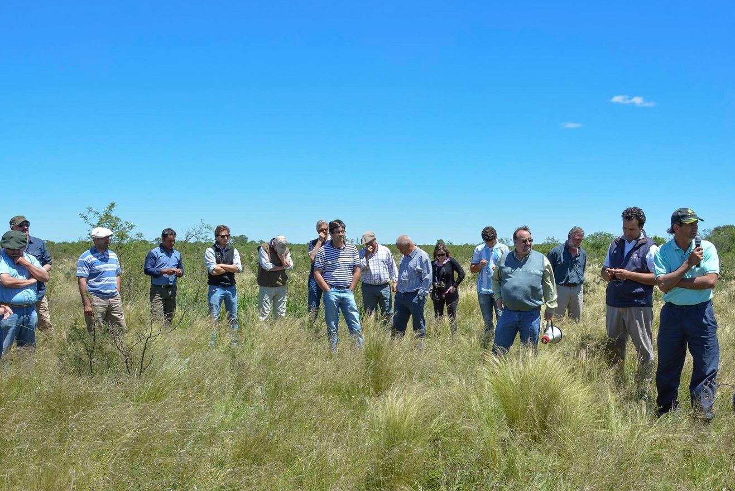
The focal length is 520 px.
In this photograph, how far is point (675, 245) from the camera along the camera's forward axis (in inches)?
191

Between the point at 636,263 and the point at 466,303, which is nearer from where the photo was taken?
the point at 636,263

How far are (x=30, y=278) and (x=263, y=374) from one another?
2812 millimetres

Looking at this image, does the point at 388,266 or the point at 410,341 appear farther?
the point at 388,266

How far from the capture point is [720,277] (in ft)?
42.4

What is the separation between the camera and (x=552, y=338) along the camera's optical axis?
5947 mm

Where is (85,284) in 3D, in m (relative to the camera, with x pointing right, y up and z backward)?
(-3.83, -0.53, -7.07)

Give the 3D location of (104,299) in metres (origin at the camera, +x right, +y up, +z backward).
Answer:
(-3.67, -0.75, -7.26)

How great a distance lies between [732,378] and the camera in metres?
5.65

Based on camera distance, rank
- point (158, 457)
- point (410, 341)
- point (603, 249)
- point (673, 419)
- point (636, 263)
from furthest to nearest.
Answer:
point (603, 249) → point (410, 341) → point (636, 263) → point (673, 419) → point (158, 457)

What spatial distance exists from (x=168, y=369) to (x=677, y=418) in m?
4.76

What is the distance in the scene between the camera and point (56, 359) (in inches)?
216

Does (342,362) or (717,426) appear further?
(342,362)

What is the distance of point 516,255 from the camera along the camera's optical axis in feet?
20.2

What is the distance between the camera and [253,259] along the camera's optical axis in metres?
21.5

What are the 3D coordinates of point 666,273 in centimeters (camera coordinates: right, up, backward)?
(284, -26, -493)

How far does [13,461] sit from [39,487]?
43 cm

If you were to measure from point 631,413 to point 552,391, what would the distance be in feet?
2.69

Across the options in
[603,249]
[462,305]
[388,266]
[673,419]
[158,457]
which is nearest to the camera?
[158,457]

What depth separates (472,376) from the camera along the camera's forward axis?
18.8 ft

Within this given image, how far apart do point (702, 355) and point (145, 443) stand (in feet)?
15.6

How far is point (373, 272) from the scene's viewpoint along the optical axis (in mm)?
8300

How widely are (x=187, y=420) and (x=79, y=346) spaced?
1.91 m
